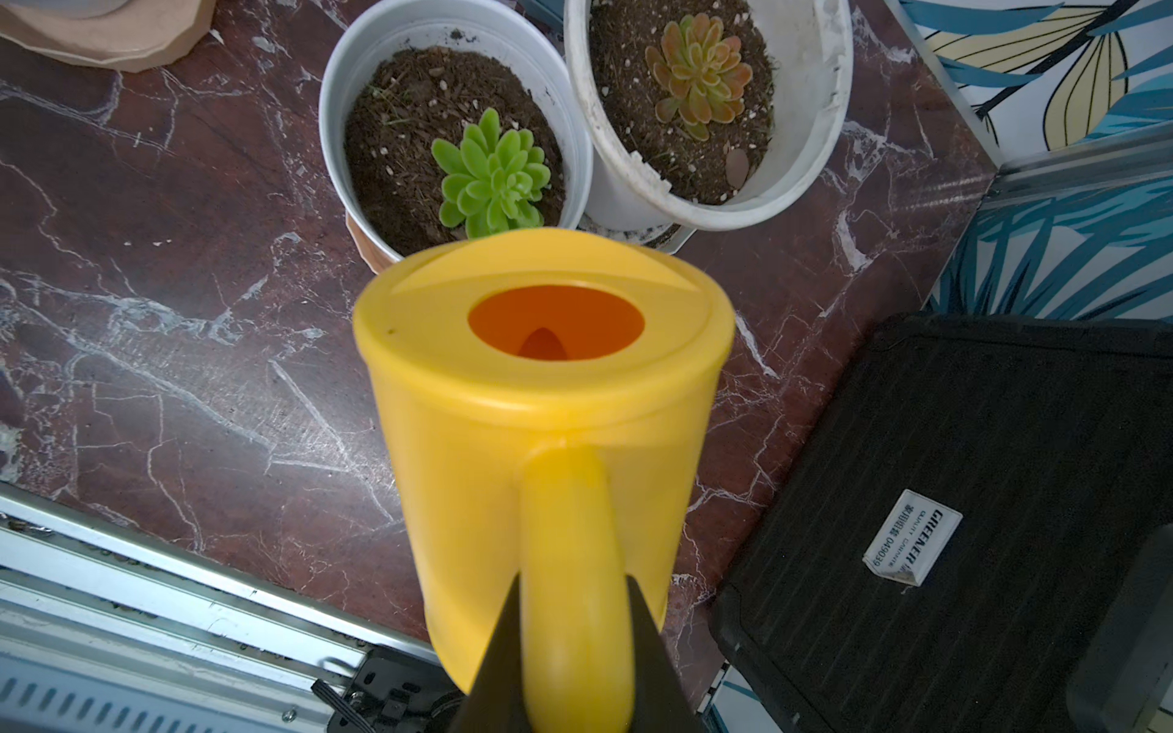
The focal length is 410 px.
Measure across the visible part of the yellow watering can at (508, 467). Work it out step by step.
Actual size ≈ 13.4 cm
Edge pixels: (456, 683), (566, 231)
Size in the image = √((566 - 456)² + (683 - 231)²) = 465 px
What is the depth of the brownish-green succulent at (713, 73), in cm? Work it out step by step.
Actual size ≈ 5.6 cm
Edge pixels: (659, 84), (750, 67)
Size in the image = √((750 - 659)² + (84 - 67)²) = 93 px
Depth = focal length × actual size / size in the image = 410 × 5.6 / 93 = 24.7 cm
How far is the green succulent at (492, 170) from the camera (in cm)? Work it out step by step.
Actual size ≈ 5.2 cm
Edge pixels: (443, 180), (542, 162)
Size in the image = √((542 - 443)² + (180 - 162)²) = 101 px
Depth = focal length × actual size / size in the image = 410 × 5.2 / 101 = 21.1 cm
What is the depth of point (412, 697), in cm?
8.6
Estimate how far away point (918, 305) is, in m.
0.470
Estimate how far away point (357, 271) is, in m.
0.303
